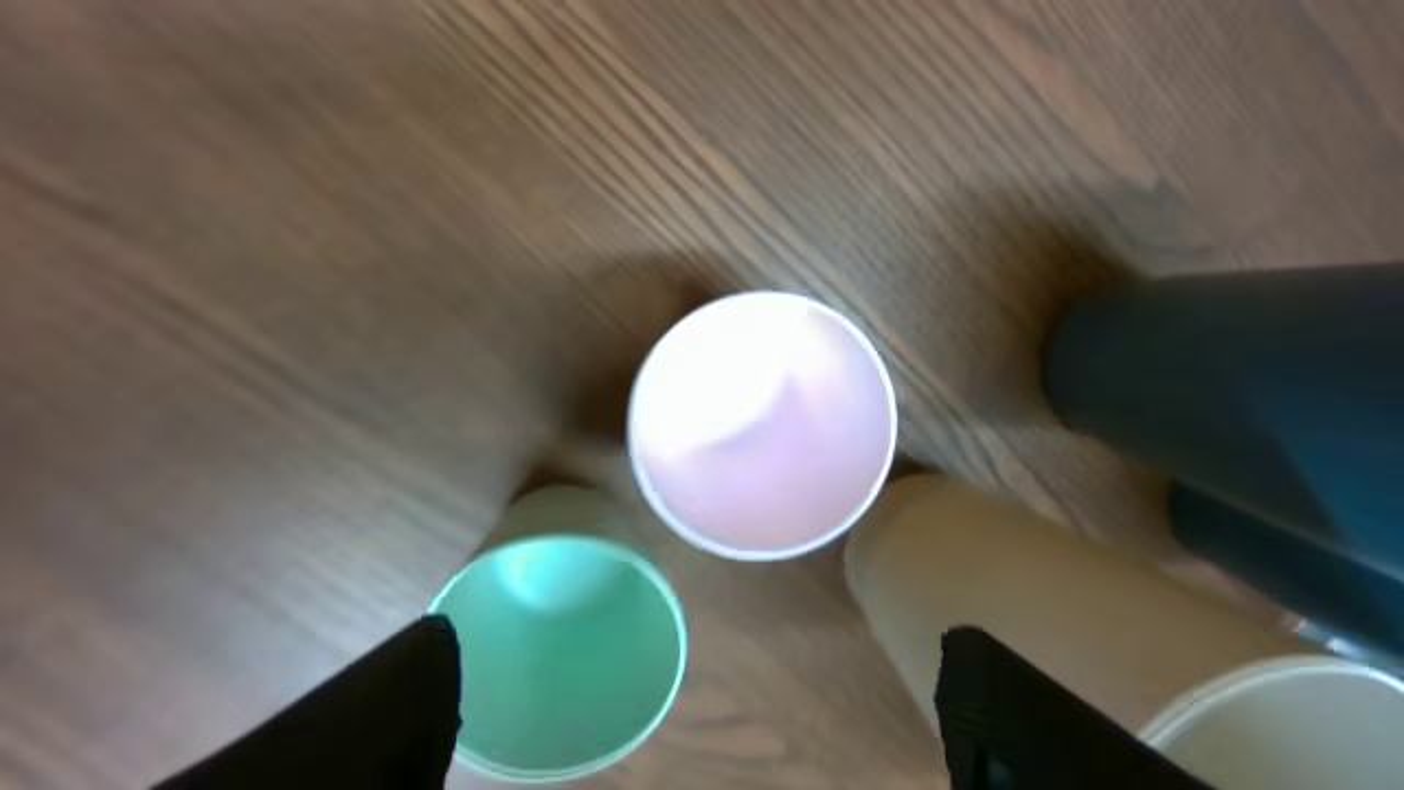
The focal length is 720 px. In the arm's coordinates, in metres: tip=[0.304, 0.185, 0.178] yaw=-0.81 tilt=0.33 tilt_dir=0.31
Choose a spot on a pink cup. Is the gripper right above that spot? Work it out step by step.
Pink cup: pixel (764, 424)
Going straight down, the gripper lands at: (646, 453)
Gap right in the image: about 0.050 m
Gap up in the image: about -0.006 m, after correcting for the viewing angle (in raw pixels, the point is above the landing spot)
Image right, in the arm's axes = (cos(yaw), sin(yaw)) = (cos(-0.81), sin(-0.81)) = (0.689, -0.724)
Image up, in the arm's axes = (-sin(yaw), cos(yaw)) = (0.724, 0.689)
Move = gap right * image right + gap up * image up = 0.050 * (0.689, -0.724) + (-0.006) * (0.724, 0.689) = (0.030, -0.040) m
Goal = tip + move = (0.304, 0.185) + (0.030, -0.040) = (0.334, 0.145) m
Distance to move = sqrt(0.030^2 + (-0.040)^2) = 0.050 m
Lined up (within 0.02 m)? 0.050 >= 0.02, so no
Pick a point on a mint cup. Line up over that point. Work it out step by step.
Mint cup: pixel (560, 659)
Going straight down, the gripper lands at: (646, 453)
Gap right in the image: about -0.029 m
Gap up in the image: about -0.088 m
Image right, in the arm's axes = (cos(yaw), sin(yaw)) = (cos(-0.81), sin(-0.81)) = (0.689, -0.724)
Image up, in the arm's axes = (-sin(yaw), cos(yaw)) = (0.724, 0.689)
Move = gap right * image right + gap up * image up = -0.029 * (0.689, -0.724) + (-0.088) * (0.724, 0.689) = (-0.084, -0.040) m
Goal = tip + move = (0.304, 0.185) + (-0.084, -0.040) = (0.220, 0.145) m
Distance to move = sqrt((-0.084)^2 + (-0.040)^2) = 0.093 m
Already lined up (within 0.02 m)? 0.093 >= 0.02, so no
